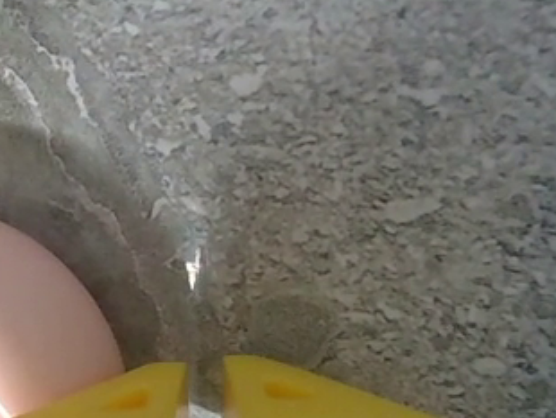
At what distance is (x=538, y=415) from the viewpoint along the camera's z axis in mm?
86

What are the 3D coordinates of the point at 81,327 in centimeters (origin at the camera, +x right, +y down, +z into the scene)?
(-2.5, 1.5, 8.9)

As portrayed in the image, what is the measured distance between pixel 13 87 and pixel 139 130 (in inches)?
0.75

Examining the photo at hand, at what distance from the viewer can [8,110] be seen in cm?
9.1

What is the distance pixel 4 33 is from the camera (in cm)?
8.6

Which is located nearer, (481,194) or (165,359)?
(481,194)

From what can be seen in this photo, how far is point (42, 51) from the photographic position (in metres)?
0.086

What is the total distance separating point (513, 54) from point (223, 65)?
31 mm

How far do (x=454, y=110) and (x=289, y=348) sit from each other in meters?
0.037

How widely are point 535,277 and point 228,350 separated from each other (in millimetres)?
39

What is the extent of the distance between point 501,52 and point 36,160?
0.060 metres

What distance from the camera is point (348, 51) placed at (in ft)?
0.246

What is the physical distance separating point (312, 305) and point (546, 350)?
2.6 centimetres

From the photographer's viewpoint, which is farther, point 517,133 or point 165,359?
point 165,359

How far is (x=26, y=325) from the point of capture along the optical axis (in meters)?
0.084

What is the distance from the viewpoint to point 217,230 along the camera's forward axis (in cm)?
8.9

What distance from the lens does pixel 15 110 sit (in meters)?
0.091

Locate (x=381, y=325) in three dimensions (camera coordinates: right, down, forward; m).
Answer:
(0.012, 0.014, 0.087)

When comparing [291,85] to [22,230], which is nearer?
[291,85]

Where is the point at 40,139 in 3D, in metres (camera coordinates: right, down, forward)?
(-0.032, -0.009, 0.091)

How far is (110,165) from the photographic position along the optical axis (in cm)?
9.0
